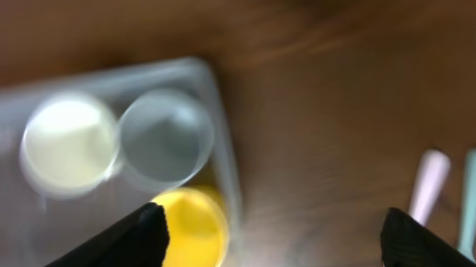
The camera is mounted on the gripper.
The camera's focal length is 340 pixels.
Q1. In the camera view, is neither 'the gripper is right of the white cup at pixel (165, 124)' nor 'the white cup at pixel (165, 124) is left of the gripper' false?
A1. yes

Q2. Turn this photo upside down. Is the gripper then to the right or left of the white cup at pixel (165, 124)?
A2. left

